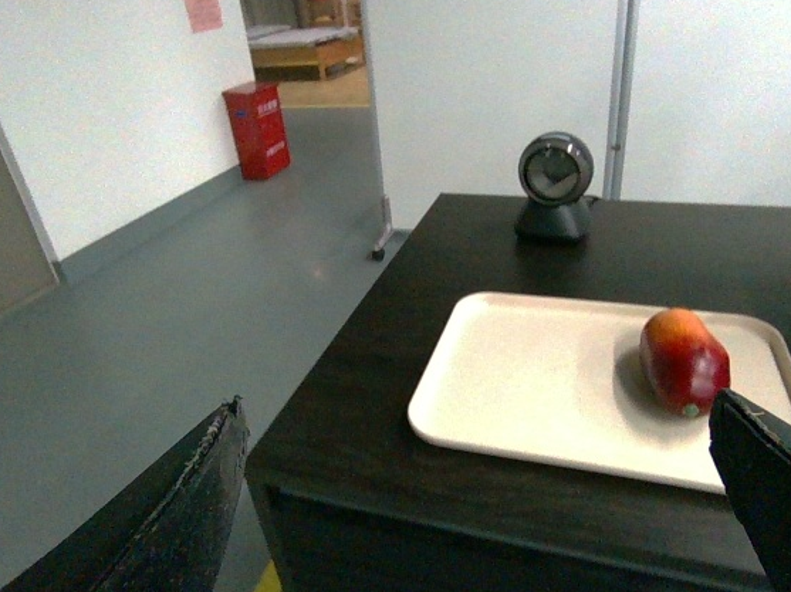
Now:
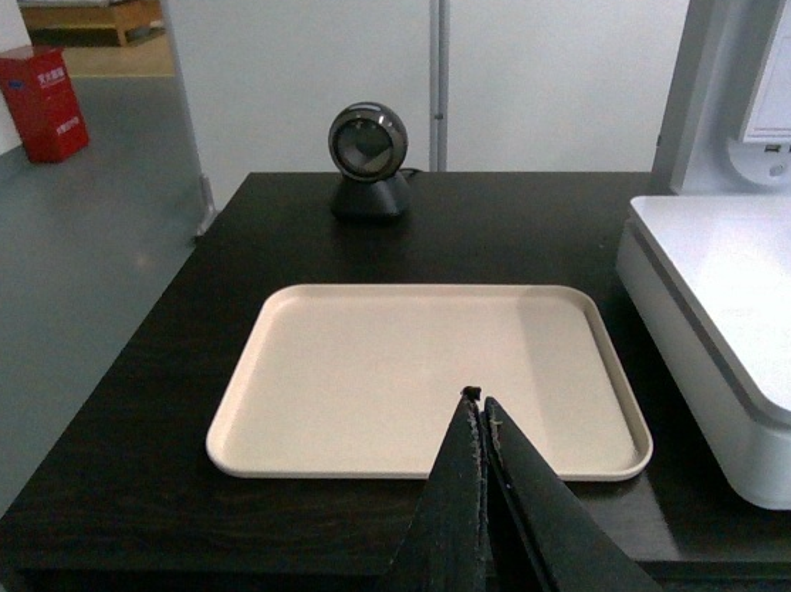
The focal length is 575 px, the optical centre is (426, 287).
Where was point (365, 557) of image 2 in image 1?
[542, 527]
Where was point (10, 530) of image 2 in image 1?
[260, 455]
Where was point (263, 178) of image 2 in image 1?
[454, 198]
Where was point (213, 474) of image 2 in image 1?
[412, 440]
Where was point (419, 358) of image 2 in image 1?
[597, 367]
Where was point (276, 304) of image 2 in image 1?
[466, 307]
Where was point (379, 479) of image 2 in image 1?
[556, 465]
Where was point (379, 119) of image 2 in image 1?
[568, 148]
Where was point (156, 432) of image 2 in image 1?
[366, 399]
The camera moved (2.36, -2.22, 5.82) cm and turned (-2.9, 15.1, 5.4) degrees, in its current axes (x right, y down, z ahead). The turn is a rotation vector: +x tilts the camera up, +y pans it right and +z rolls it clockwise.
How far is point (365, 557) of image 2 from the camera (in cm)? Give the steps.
Match in image 1: (542, 527)
Lens distortion: small
With the camera's turn undone = (542, 527) rotated by (2.9, -15.1, -5.4) degrees = (408, 484)
Parallax in y = 484 - 557 = -73 px
Pixels from centre = 484 - 287 = 197 px
Depth = (focal length * move down - pixels from centre * move ahead) / parallax = (575 * (-2.22) - 197 * 5.82) / (-73) = (-1276.5 - 1146.54) / (-73) = -2423.04 / (-73) = 33.2 cm
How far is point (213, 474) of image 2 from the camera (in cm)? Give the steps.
Match in image 1: (412, 440)
Lens distortion: small
With the camera's turn undone = (412, 440) rotated by (2.9, -15.1, -5.4) degrees = (271, 422)
Parallax in x = 271 - 213 = 58 px
Pixels from centre = 271 - 426 = -155 px
Depth = (focal length * move right - pixels from centre * move ahead) / parallax = (575 * 2.36 - (-155) * 5.82) / 58 = (1357 - (-902.1)) / 58 = 2259.1 / 58 = 38.9 cm
